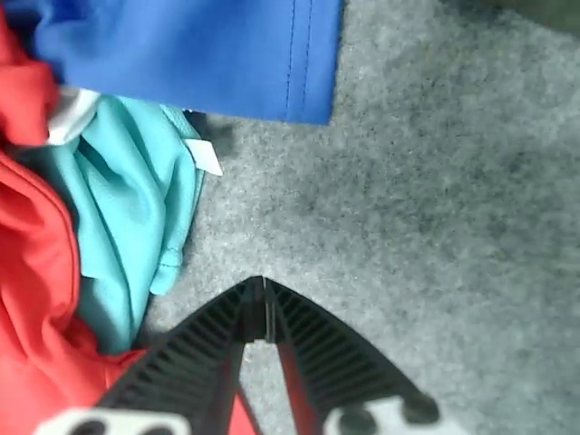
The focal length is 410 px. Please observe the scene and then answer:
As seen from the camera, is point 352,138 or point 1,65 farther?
point 352,138

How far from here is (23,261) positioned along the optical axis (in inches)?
5.57

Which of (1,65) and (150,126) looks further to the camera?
(150,126)

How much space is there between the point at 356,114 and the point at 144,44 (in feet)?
0.243

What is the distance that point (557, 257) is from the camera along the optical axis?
0.146 meters

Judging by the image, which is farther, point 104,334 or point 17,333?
point 104,334

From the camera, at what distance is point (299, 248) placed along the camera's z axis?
0.157 metres

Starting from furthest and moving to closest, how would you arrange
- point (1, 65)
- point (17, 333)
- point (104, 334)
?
point (104, 334) > point (17, 333) > point (1, 65)

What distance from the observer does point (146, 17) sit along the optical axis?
0.411 feet

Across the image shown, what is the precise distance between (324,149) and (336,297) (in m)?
0.057

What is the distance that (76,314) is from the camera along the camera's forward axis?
0.508 ft

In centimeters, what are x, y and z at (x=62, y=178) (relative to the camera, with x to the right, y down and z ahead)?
(-7.6, -1.4, 13.9)

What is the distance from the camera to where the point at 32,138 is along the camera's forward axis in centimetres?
12.1

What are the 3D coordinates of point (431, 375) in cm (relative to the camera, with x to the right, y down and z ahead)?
(5.3, 5.8, 15.4)

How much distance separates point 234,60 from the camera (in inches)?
5.36

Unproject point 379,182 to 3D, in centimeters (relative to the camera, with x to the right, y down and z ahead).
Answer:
(3.3, -1.4, 15.1)

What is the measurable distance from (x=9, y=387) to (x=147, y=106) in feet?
0.389

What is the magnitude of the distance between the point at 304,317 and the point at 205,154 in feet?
0.225

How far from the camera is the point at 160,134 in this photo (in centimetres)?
14.0

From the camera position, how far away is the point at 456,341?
15.2 cm

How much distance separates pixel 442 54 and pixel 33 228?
15.3 cm

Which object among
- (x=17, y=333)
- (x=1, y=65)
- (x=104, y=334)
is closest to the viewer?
(x=1, y=65)

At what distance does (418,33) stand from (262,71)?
5.6 cm
